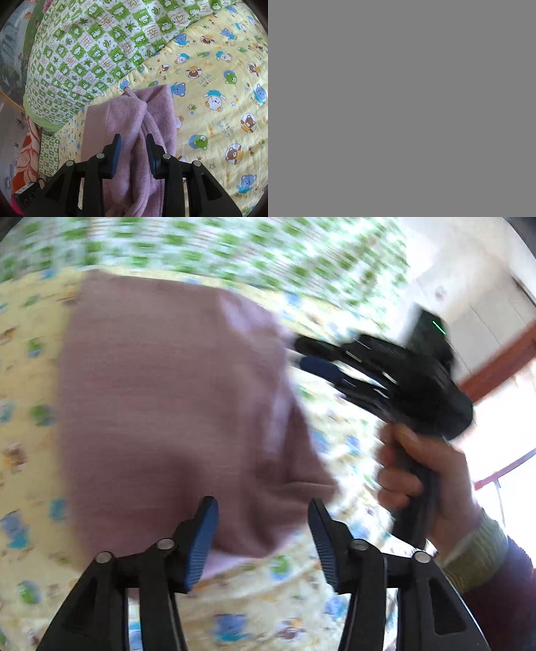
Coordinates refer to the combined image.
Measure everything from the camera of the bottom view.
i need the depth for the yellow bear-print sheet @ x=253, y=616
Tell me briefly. Depth: 148 mm.
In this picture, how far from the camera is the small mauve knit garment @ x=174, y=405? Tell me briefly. The depth is 165 mm.
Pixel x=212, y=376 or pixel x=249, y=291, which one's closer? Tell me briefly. Pixel x=212, y=376.
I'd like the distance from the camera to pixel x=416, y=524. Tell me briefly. 126 mm.
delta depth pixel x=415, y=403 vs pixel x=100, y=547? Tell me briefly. By about 53 mm.
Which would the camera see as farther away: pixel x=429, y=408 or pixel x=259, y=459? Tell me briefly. Looks like pixel x=259, y=459.
